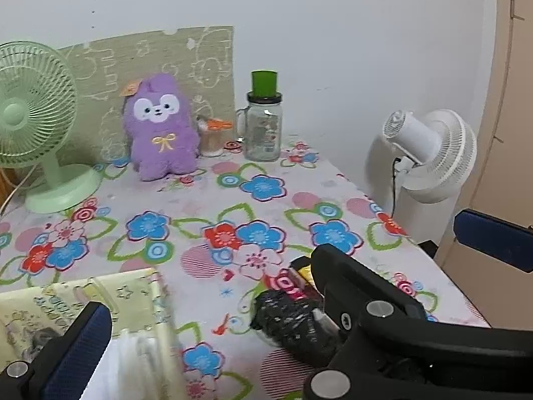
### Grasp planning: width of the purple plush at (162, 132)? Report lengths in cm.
Width-wise, the purple plush at (162, 132) comes in at 12.9 centimeters.

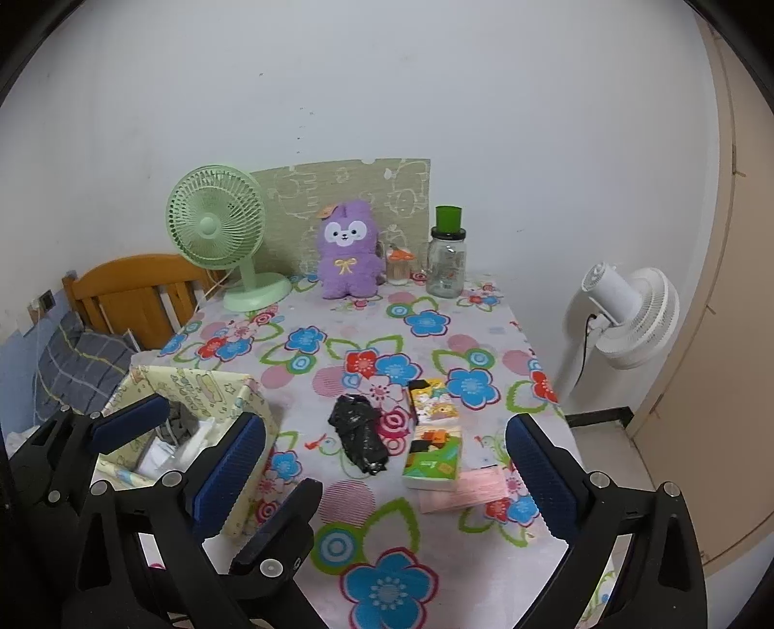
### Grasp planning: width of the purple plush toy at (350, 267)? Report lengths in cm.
Width-wise, the purple plush toy at (350, 267) comes in at 12.4 centimeters.

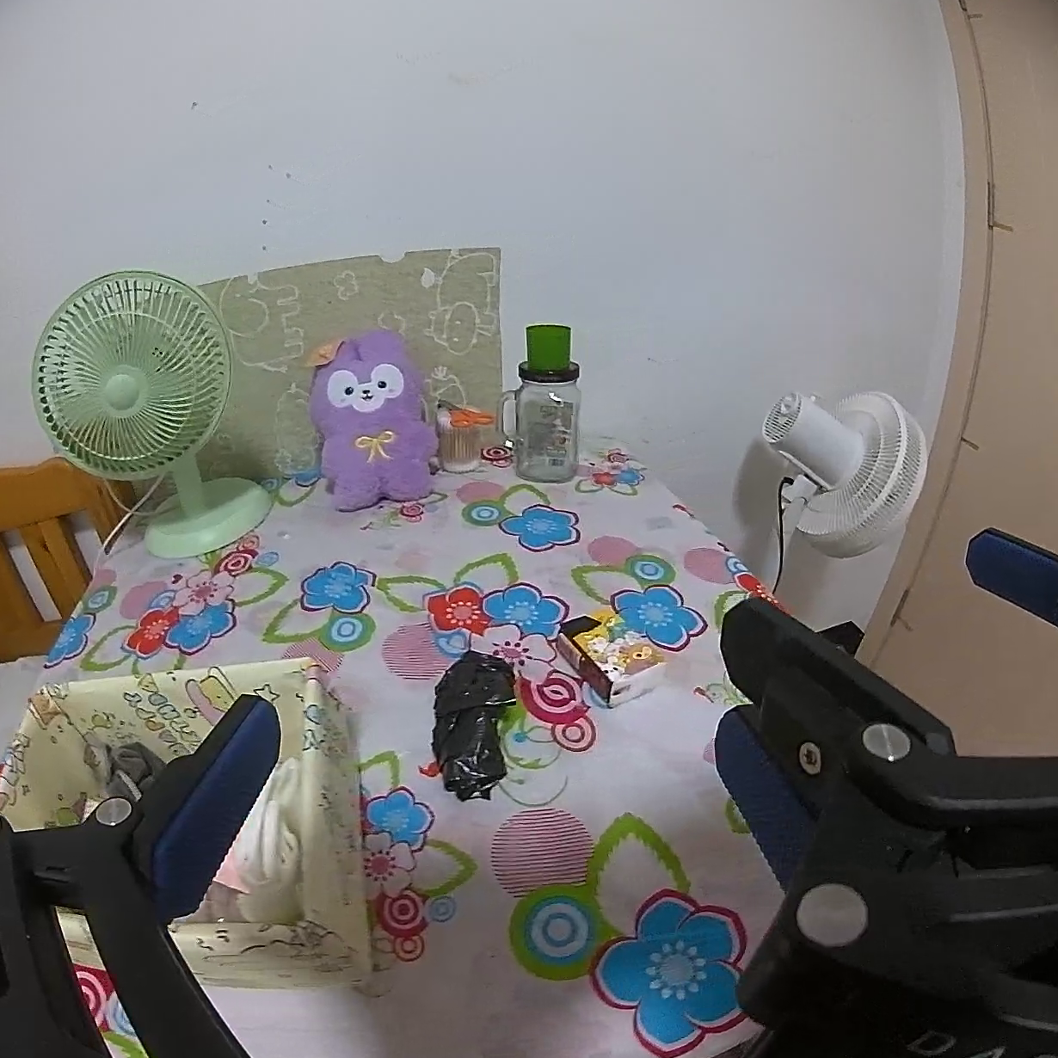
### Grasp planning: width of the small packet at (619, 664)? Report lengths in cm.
Width-wise, the small packet at (619, 664) comes in at 5.2 centimeters.

